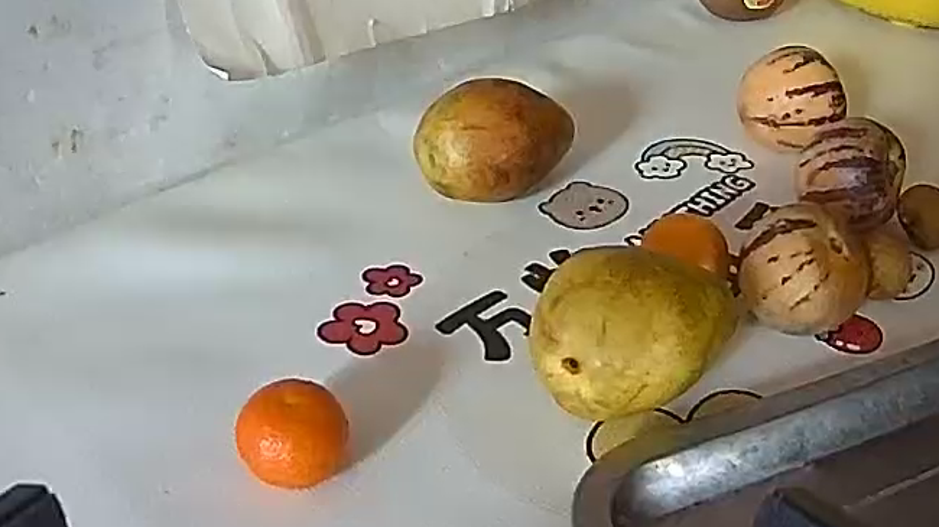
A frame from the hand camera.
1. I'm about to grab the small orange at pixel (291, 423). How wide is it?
3 cm
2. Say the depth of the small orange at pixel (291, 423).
31 cm
